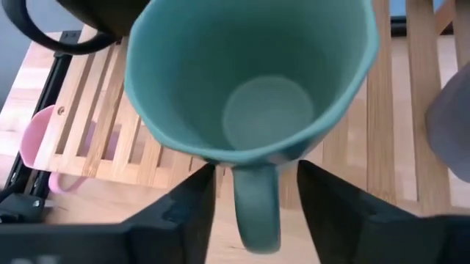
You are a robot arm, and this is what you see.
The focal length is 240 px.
For the TCP to aim directly at the green mug at (250, 95), the required in-plane correction is 0 cm left and 3 cm up.
In the gripper's forward direction, the gap from the tips to the green mug at (250, 95) measures 4 cm.
